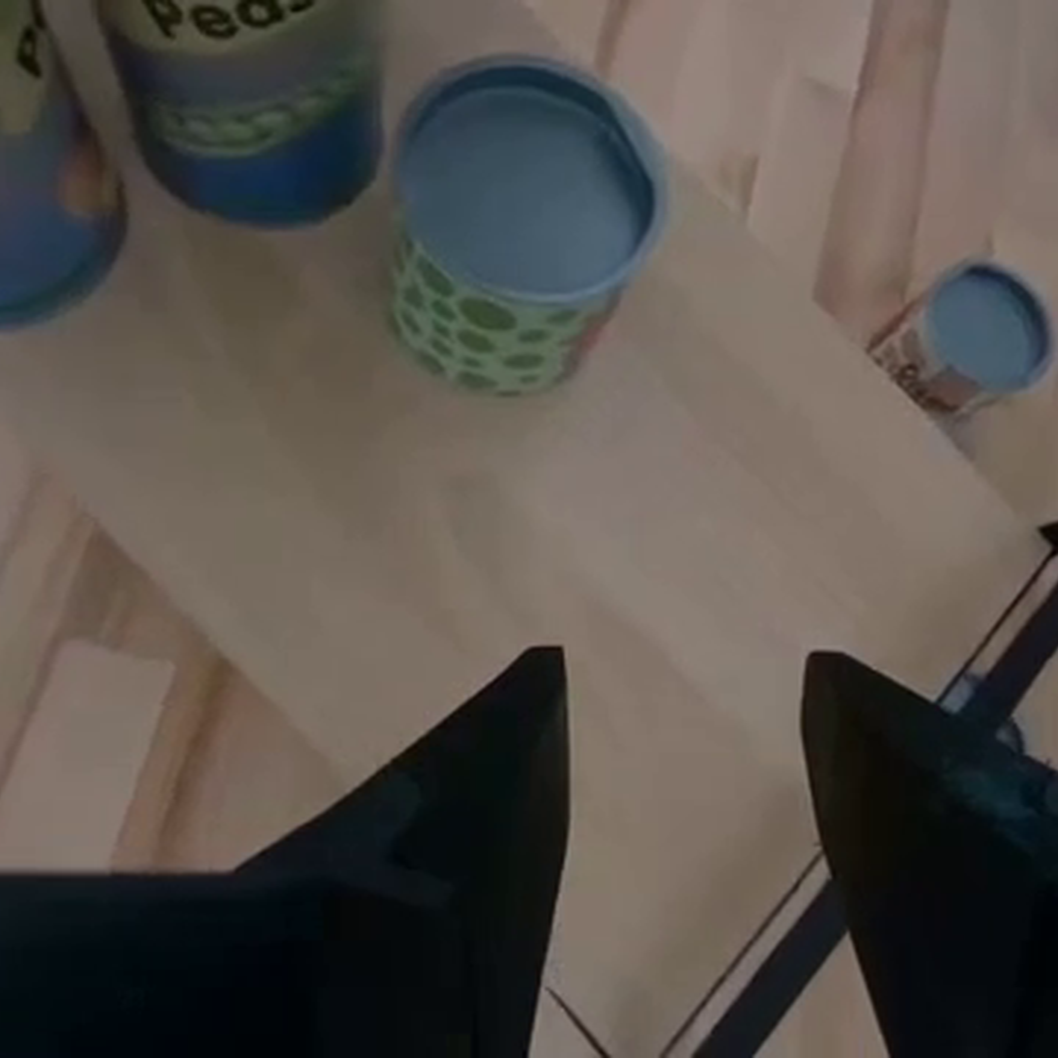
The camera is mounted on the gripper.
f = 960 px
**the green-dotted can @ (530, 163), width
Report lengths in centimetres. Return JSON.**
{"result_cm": 5.9}

